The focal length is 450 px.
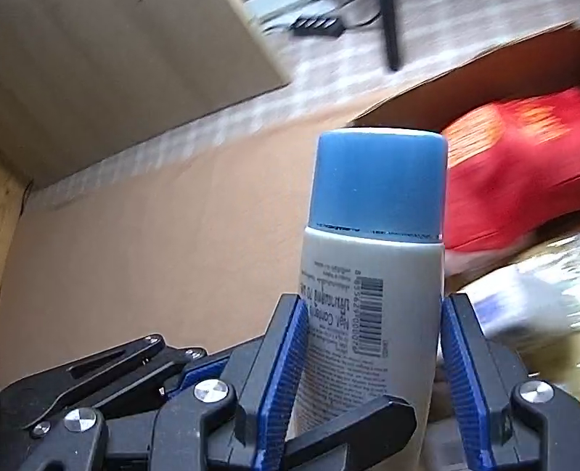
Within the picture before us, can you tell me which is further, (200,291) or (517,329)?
(200,291)

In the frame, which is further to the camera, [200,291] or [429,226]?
[200,291]

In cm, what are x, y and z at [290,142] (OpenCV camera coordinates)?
(-0.1, -8.1, 38.8)

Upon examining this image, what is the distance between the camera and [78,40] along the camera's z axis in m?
0.433

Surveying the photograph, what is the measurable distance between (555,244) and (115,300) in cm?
41.5

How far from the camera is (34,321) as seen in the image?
1.853 ft

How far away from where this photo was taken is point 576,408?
0.220ft

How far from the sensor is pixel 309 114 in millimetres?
388

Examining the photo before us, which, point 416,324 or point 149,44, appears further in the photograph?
point 149,44

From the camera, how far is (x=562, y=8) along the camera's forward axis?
27.9 centimetres

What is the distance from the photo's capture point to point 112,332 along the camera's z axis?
0.437m

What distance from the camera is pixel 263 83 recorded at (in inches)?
16.98

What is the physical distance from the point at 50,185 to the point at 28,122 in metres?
0.160

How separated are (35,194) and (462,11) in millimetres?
768

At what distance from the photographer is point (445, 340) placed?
111mm

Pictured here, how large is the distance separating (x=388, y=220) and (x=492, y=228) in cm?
11.7

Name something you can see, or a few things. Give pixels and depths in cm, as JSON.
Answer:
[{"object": "red bag", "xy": [538, 181], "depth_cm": 18.4}, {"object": "box", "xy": [516, 80], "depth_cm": 23.6}]

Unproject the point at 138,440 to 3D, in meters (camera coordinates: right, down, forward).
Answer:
(-0.031, 0.039, 0.077)
